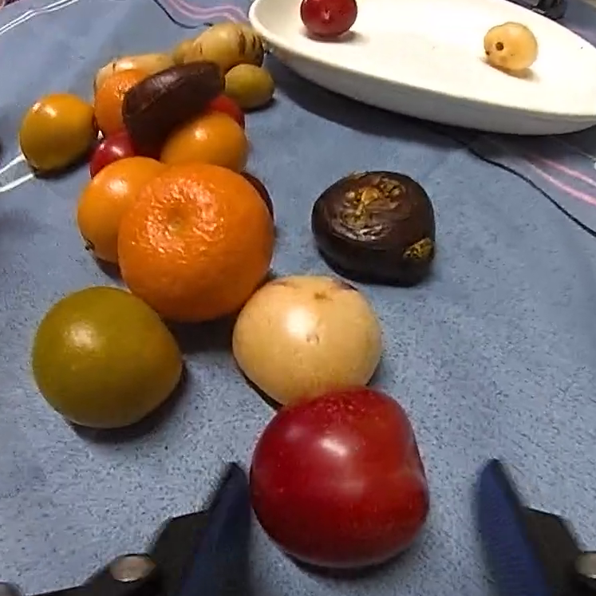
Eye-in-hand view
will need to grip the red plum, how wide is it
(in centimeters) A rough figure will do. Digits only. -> 4
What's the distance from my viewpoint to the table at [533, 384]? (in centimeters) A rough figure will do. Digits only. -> 15
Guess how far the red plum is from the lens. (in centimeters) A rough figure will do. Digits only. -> 9
